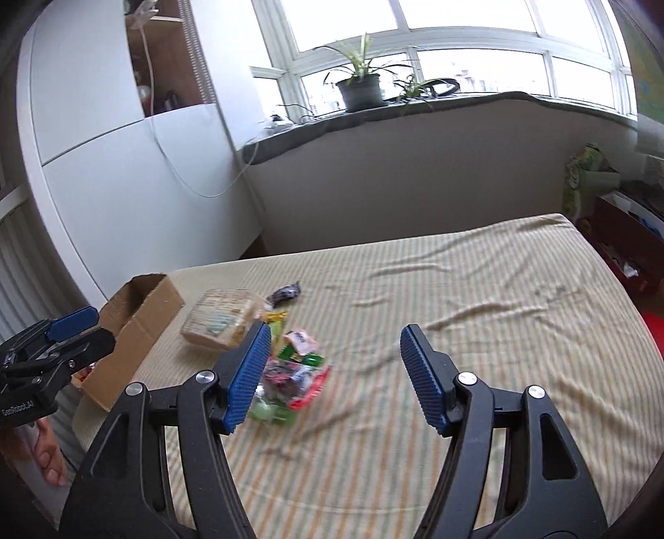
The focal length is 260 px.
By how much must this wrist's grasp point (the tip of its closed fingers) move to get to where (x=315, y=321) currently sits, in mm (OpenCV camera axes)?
(-21, 31, 155)

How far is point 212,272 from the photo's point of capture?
0.46 m

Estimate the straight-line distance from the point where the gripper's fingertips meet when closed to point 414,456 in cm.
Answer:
11.5

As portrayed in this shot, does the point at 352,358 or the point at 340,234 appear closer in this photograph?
the point at 352,358

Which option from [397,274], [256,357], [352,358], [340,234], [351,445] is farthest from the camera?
[340,234]

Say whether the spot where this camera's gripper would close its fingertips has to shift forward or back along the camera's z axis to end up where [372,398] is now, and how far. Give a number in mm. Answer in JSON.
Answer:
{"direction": "forward", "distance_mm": 57}

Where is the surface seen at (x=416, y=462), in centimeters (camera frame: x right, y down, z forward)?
(5.8, 13.9, 13.0)

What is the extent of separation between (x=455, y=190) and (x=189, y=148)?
2.549ft

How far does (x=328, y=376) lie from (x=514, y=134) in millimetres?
766

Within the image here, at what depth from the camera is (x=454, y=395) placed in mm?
66

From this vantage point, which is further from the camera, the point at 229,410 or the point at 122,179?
the point at 122,179

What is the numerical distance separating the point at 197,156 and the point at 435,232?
0.76 metres

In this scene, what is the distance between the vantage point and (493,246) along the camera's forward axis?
0.968 ft

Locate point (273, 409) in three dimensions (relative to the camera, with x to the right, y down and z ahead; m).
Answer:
(-0.050, 0.124, 0.185)

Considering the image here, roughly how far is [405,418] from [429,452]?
3.5cm

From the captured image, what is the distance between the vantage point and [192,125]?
59.2cm

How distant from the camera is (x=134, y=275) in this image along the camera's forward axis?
1.428 ft

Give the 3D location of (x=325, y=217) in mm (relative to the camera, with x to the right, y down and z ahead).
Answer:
(-25, -149, 833)

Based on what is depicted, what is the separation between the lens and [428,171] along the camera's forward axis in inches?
26.04

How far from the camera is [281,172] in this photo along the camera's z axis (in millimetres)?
778

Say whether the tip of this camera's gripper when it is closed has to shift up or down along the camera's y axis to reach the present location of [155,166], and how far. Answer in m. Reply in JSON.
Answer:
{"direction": "up", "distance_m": 0.275}

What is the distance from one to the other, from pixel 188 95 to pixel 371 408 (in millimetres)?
976

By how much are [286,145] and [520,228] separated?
26.37 inches

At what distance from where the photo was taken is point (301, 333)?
268 mm

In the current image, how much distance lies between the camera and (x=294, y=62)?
3.706ft

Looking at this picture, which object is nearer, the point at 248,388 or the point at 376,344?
the point at 248,388

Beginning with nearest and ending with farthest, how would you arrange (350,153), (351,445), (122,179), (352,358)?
(351,445) < (352,358) < (122,179) < (350,153)
